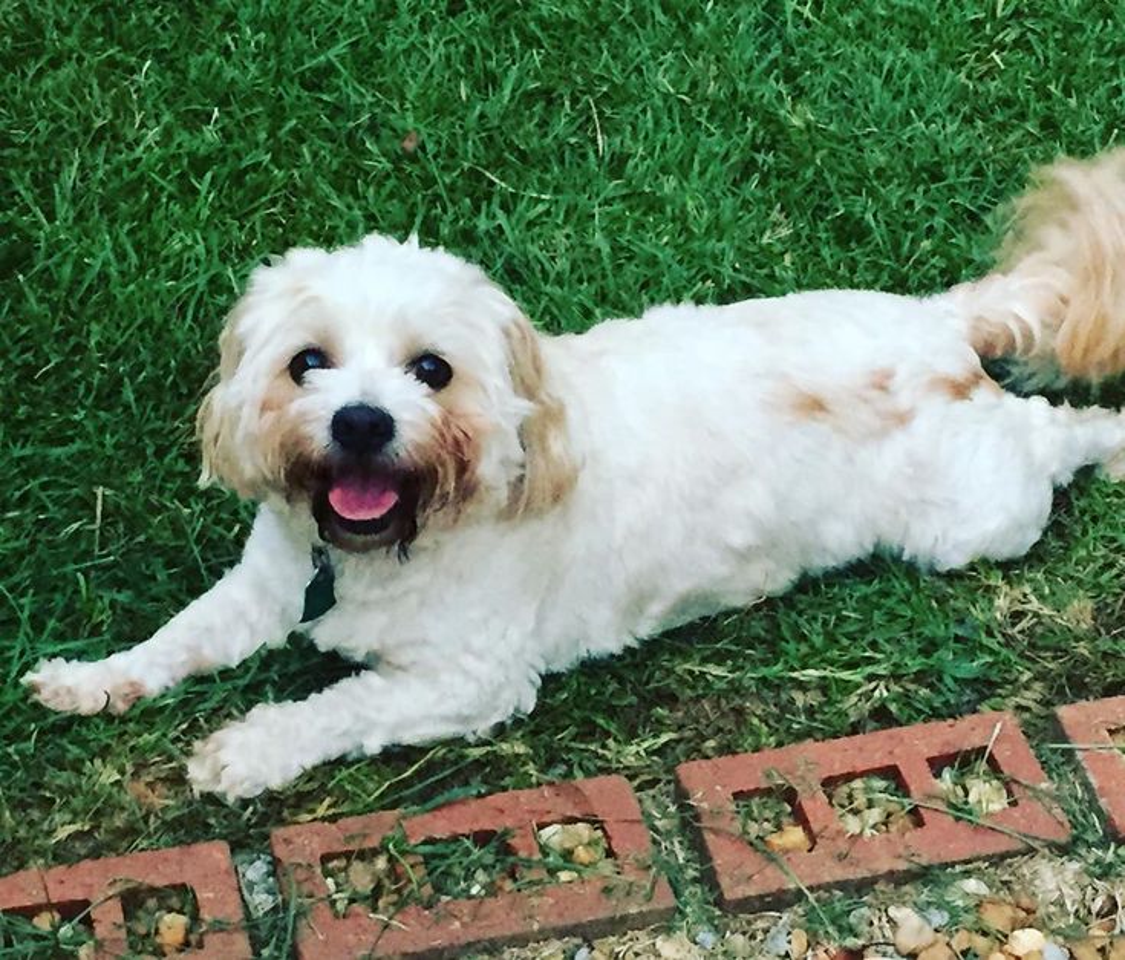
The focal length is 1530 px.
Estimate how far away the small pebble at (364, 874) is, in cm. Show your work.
Endpoints: (364, 861), (364, 894)
True span ≈ 5.7 cm
Apparent span = 894 − 861 = 33 px
Depth = focal length × true span / apparent span = 1530 × 5.7 / 33 = 264.3 cm
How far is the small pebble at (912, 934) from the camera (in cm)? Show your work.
Endpoints: (907, 907), (907, 956)
True span ≈ 8.4 cm
Apparent span = 956 − 907 = 49 px
Depth = focal length × true span / apparent span = 1530 × 8.4 / 49 = 262.3 cm
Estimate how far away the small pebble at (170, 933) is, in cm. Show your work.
Endpoints: (172, 912), (172, 955)
True span ≈ 7.0 cm
Apparent span = 955 − 912 = 43 px
Depth = focal length × true span / apparent span = 1530 × 7.0 / 43 = 249.1 cm
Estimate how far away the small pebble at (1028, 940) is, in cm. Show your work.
Endpoints: (1005, 948), (1045, 937)
True span ≈ 7.2 cm
Apparent span = √((1045 − 1005)² + (948 − 937)²) = 41 px
Depth = focal length × true span / apparent span = 1530 × 7.2 / 41 = 268.7 cm
